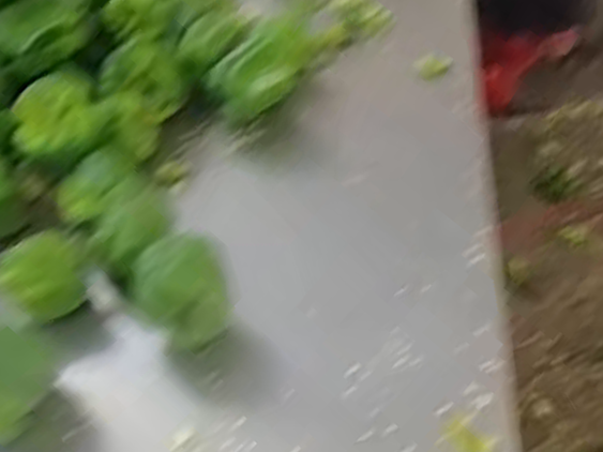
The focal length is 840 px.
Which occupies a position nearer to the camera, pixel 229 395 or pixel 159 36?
pixel 229 395

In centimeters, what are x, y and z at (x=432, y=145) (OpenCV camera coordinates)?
(14.2, -8.8, 91.5)

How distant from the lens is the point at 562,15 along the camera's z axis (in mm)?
1617

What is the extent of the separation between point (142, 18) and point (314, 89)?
8.97 inches

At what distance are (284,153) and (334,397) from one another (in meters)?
0.355

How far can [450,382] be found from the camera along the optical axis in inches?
26.90

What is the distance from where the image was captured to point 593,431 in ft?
3.442

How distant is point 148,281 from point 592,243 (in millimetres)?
815

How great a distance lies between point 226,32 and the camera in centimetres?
106.3

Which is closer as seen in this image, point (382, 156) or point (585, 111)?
point (382, 156)

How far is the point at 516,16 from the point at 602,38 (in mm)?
191

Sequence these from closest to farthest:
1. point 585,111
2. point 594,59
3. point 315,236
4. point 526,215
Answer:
1. point 315,236
2. point 526,215
3. point 585,111
4. point 594,59

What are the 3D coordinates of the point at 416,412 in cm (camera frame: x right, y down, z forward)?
(9.1, 14.9, 67.0)

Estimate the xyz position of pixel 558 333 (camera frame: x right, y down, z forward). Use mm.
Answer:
(356, 149, 1168)

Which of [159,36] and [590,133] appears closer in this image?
[159,36]

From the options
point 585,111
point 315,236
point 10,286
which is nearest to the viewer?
point 10,286

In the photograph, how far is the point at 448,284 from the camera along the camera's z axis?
0.772 metres

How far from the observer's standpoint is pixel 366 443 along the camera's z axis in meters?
0.656

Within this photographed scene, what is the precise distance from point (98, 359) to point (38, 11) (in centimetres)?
43.5

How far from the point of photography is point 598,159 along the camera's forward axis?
1.411 meters

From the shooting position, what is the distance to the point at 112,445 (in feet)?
2.262

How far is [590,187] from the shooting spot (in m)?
1.363

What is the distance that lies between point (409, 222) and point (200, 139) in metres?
0.280
